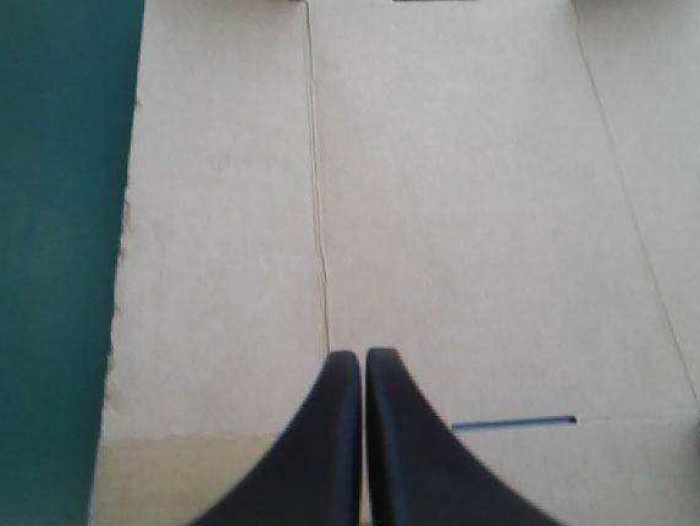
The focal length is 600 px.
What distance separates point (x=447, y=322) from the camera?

Around 30.7cm.

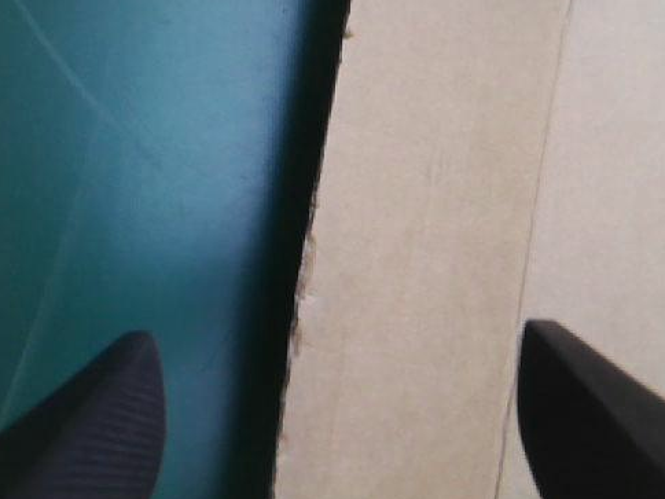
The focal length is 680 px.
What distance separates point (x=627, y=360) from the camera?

Around 27.3cm.

